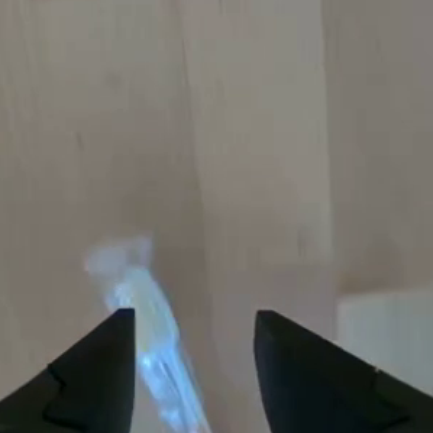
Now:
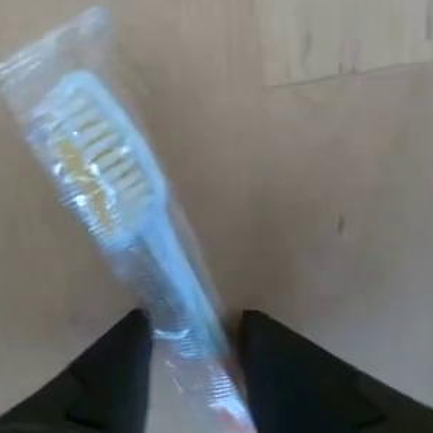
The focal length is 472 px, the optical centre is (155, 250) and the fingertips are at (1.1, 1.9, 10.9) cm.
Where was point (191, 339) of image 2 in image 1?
[180, 415]
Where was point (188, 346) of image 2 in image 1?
[177, 420]
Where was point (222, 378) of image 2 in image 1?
out of view
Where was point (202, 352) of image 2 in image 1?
[186, 422]
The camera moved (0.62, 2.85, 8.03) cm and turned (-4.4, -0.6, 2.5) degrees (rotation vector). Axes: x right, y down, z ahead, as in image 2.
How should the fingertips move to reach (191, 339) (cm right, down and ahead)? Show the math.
Match in image 1: (180, 415)
Lens distortion: small
Without the rotation = (180, 415) rotated by (4.4, 0.6, -2.5) degrees = (191, 374)
Parallax in y = 374 − 339 = 35 px
Pixels from centre = 374 − 250 = 124 px
Depth = (focal length × move down − pixels from centre × move ahead) / parallax = (472 × 2.85 − 124 × 8.03) / 35 = (1345.2 − 995.72) / 35 = 349.48 / 35 = 10.0 cm
Right of the camera = (x − centre x) × depth / focal length = (191 − 155) × 10.0 / 472 = 0.8 cm
Down from the camera = (y − centre y) × depth / focal length = (339 − 250) × 10.0 / 472 = 1.9 cm
From the fingertips = (right, down, depth) − fingertips = (0.8, 1.9, 10.0) − (1.1, 1.9, 10.9) = (-0.3, 0.0, -0.9) cm
Is that point where the fingertips would close? yes
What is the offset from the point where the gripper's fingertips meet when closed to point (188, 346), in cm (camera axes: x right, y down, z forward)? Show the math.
Match in image 1: (177, 420)
Lens distortion: small
Without the rotation = (177, 420) rotated by (4.4, 0.6, -2.5) degrees = (188, 379)
Parallax in y = 379 − 346 = 33 px
Pixels from centre = 379 − 250 = 129 px
Depth = (focal length × move down − pixels from centre × move ahead) / parallax = (472 × 2.85 − 129 × 8.03) / 33 = (1345.2 − 1035.87) / 33 = 309.33 / 33 = 9.4 cm
Right of the camera = (x − centre x) × depth / focal length = (188 − 155) × 9.4 / 472 = 0.7 cm
Down from the camera = (y − centre y) × depth / focal length = (346 − 250) × 9.4 / 472 = 1.9 cm
From the fingertips = (right, down, depth) − fingertips = (0.7, 1.9, 9.4) − (1.1, 1.9, 10.9) = (-0.4, 0.0, -1.5) cm
Is that point where the fingertips would close? yes
